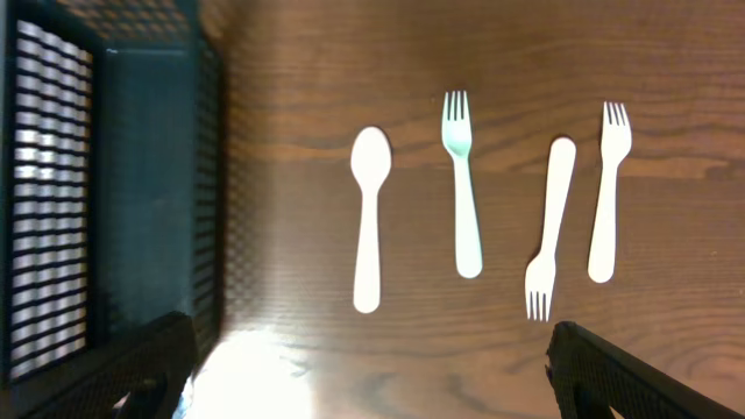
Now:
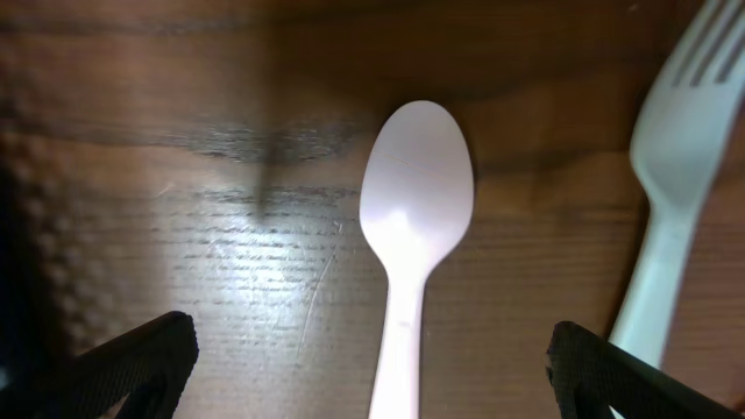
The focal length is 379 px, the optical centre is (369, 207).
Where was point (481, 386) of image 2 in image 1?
[406, 250]
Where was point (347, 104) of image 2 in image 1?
[346, 128]
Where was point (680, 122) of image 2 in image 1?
[454, 131]
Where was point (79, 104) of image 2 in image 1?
[260, 130]
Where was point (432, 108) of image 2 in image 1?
[373, 129]
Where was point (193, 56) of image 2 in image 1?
[299, 115]
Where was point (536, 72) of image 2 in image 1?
[404, 117]
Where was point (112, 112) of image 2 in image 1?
[270, 132]
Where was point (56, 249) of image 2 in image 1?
[237, 184]
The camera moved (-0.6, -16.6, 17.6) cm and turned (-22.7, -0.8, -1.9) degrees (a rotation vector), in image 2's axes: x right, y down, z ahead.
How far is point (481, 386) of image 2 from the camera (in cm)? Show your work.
In image 1: (406, 250)
Lens distortion: small
Without the rotation = (406, 250) rotated by (22.7, 0.8, 1.9) degrees = (414, 98)
Disparity in y = 98 - 386 = -288 px
Pixels from centre = 98 - 207 = -109 px
Depth = (focal length * move down - pixels from centre * move ahead) / disparity = (379 * (-16.6) - (-109) * 17.6) / (-288) = (-6291.4 - (-1918.4)) / (-288) = -4373 / (-288) = 15.2 cm
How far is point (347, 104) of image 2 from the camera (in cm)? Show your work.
In image 1: (346, 128)
Lens distortion: small
Without the rotation = (346, 128) rotated by (22.7, 0.8, 1.9) degrees = (354, -54)
Disparity in y = -54 - 104 = -158 px
Pixels from centre = -54 - 207 = -261 px
Depth = (focal length * move down - pixels from centre * move ahead) / disparity = (379 * (-16.6) - (-261) * 17.6) / (-158) = (-6291.4 - (-4593.6)) / (-158) = -1697.8 / (-158) = 10.7 cm
